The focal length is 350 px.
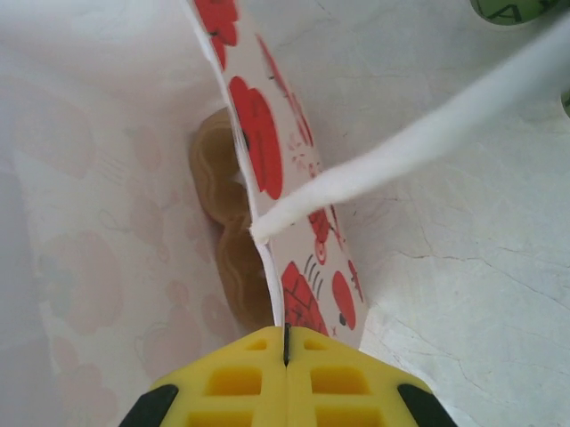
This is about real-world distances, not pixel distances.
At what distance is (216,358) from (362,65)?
0.31 metres

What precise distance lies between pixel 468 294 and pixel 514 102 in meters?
0.16

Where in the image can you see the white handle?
(427,133)

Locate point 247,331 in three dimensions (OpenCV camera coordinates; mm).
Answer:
(-31, 106, 317)

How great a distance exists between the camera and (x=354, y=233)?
1.050 ft

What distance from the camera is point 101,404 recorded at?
0.17 metres

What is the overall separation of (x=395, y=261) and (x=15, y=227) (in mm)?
270

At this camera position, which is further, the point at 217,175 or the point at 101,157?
the point at 217,175

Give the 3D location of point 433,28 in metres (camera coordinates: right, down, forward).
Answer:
(0.133, -0.162, 0.303)

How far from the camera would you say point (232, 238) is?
0.32 metres

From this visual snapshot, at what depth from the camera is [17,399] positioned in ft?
0.46

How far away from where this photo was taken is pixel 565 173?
268 mm

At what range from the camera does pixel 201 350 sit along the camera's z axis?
0.829 feet

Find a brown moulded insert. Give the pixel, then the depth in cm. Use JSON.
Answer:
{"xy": [223, 223], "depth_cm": 33.7}

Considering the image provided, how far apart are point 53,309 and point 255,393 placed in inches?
5.54

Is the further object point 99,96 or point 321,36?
point 321,36

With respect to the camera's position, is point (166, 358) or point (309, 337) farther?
point (166, 358)

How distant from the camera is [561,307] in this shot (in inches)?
10.45

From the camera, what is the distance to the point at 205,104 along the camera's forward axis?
0.32 m
